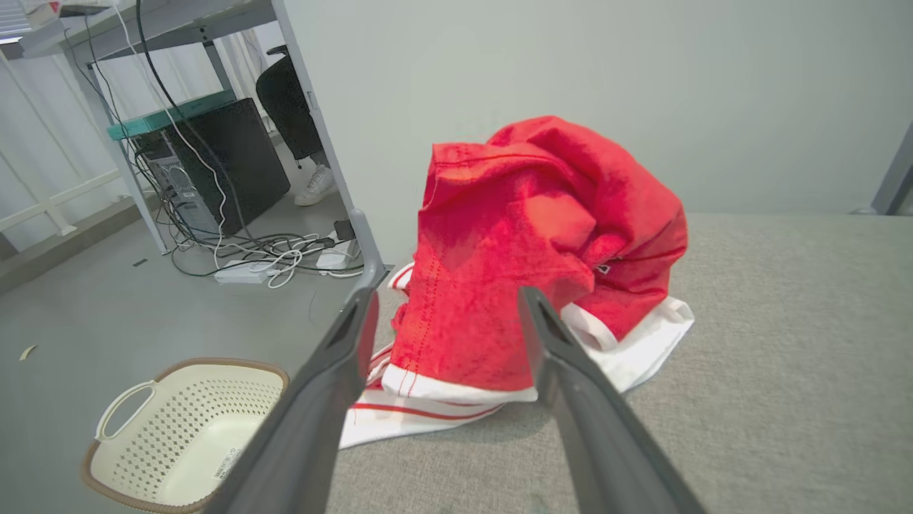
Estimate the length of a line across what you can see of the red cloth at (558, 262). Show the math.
Real size ≈ 14.8 cm
Edges: (418, 230), (667, 288)
Size in the image = √((667 - 418)² + (288 - 230)²) = 256 px
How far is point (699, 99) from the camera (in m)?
0.50
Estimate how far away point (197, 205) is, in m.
1.28
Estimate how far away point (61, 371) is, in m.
0.93
